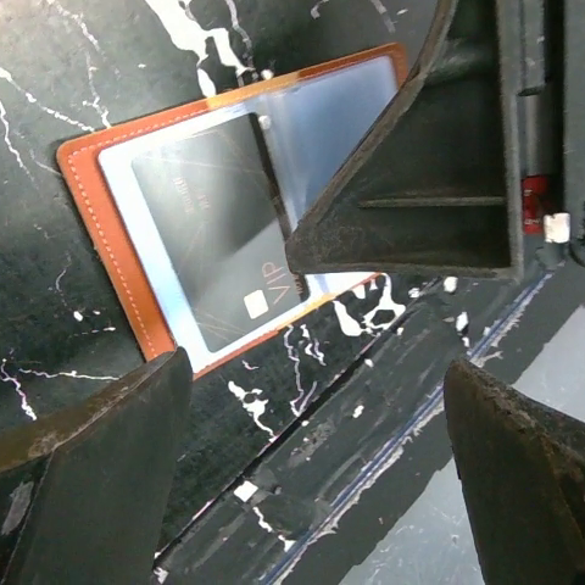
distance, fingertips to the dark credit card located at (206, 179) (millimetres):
90
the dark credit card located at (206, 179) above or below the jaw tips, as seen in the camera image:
above
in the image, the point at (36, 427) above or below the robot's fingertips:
below
